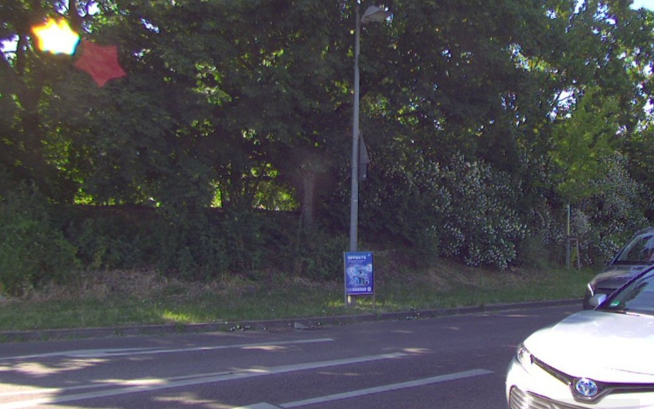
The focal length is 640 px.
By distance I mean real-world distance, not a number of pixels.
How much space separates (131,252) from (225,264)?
6.62 ft

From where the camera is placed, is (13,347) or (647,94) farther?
(647,94)

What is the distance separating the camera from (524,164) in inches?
976

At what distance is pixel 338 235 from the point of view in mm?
19321

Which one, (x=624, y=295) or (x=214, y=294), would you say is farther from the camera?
(x=214, y=294)

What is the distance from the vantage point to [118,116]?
12.1 meters

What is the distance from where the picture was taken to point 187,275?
14.4 m

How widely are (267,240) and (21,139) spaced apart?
6422 mm

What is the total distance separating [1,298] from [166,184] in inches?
144

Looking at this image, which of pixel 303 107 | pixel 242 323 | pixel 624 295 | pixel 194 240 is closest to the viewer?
pixel 624 295

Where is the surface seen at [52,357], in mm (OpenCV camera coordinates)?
(-3480, 1889, 8265)

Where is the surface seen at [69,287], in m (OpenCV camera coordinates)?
(-5.08, 1.59, 12.95)

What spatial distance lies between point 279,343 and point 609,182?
52.8ft

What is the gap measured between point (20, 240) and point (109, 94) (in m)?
3.36

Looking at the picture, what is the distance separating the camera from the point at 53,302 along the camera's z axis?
40.0 ft

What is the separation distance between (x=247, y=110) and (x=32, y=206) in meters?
4.94

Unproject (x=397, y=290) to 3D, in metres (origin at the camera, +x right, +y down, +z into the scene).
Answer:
(1.75, 2.05, 15.58)

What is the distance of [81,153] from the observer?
18.0m

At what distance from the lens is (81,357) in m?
8.35

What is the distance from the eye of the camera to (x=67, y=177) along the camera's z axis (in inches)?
705

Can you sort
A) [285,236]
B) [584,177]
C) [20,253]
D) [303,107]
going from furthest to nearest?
[584,177], [285,236], [303,107], [20,253]

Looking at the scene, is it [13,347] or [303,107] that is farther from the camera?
[303,107]

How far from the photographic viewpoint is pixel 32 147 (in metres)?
17.9
